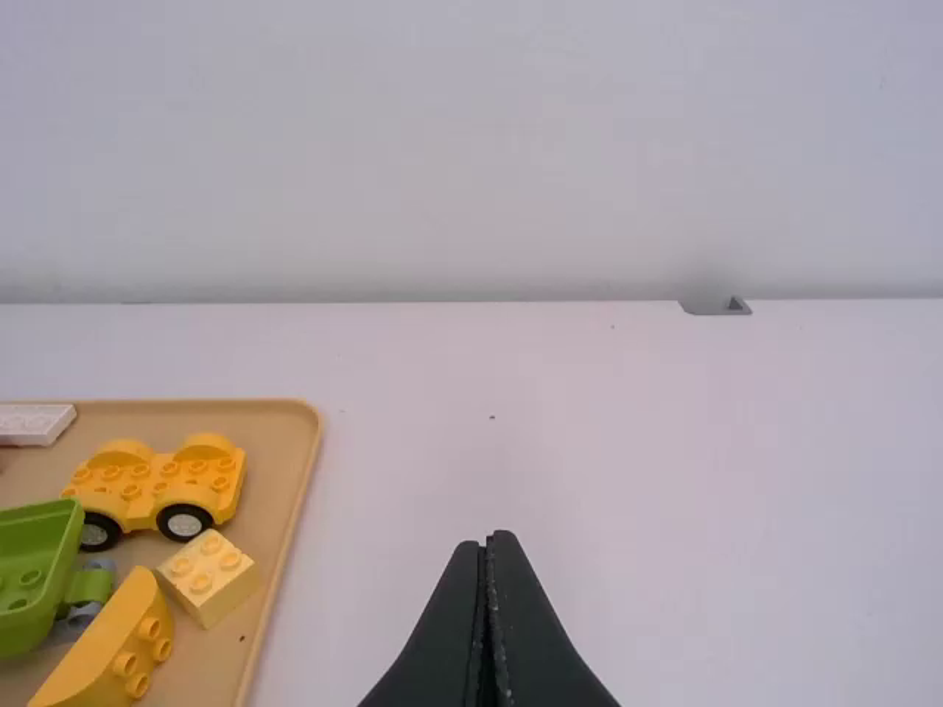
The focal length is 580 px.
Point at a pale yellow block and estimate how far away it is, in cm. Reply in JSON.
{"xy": [211, 576], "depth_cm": 27.7}
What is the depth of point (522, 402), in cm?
43.2
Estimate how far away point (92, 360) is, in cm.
47.0
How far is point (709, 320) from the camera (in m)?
0.540
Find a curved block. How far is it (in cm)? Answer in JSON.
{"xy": [112, 648], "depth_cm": 23.8}
